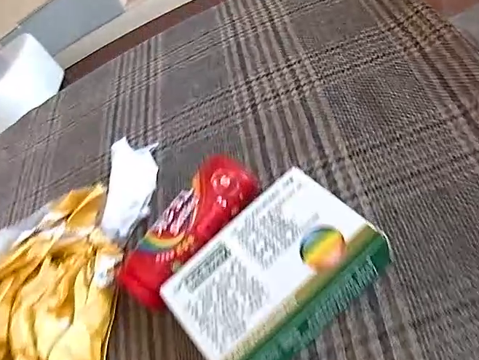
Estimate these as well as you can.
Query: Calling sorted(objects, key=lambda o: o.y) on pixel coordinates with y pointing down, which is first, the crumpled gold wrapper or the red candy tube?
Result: the red candy tube
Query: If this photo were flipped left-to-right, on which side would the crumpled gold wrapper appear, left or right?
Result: right
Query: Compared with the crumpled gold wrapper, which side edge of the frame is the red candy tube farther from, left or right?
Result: left
